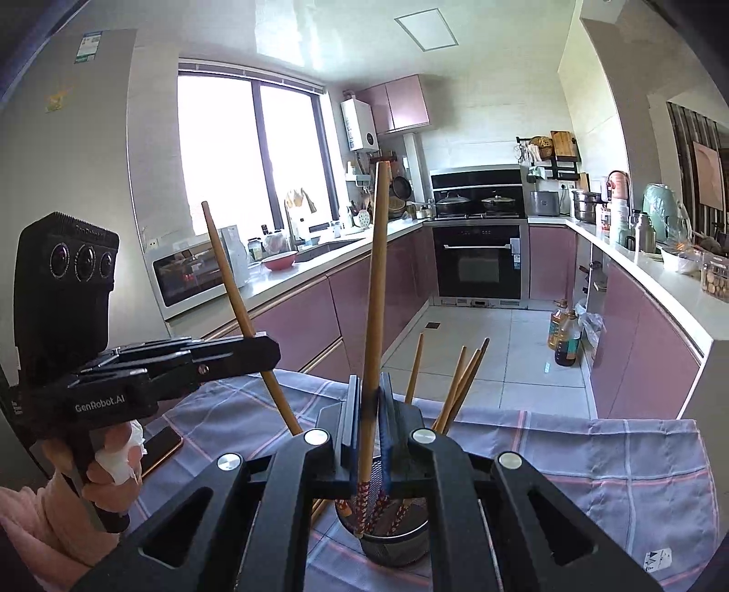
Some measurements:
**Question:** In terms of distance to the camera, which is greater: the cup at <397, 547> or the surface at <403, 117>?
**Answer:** The surface at <403, 117>

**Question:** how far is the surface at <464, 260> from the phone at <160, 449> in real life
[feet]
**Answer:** Approximately 7.6 feet

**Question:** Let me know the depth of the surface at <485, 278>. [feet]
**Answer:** Approximately 7.2 feet

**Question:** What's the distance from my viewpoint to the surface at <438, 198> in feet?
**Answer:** Approximately 8.2 feet

